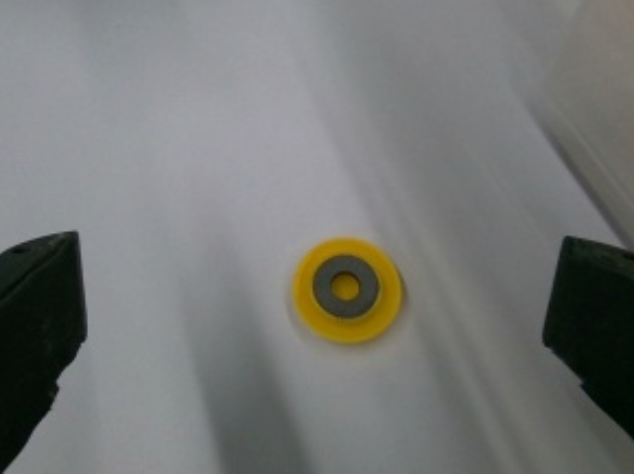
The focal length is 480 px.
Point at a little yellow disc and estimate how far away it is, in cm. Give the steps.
Pixel: (342, 324)
Edge pixels: (294, 290), (401, 290)
Span in the image = 401 − 294 = 107 px
Real span ≈ 2.9 cm
Distance from the camera = focal length × real span / span in the image = 480 × 2.9 / 107 = 13.0 cm
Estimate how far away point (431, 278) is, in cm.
13.5
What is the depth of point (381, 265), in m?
0.13
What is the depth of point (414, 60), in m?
0.17
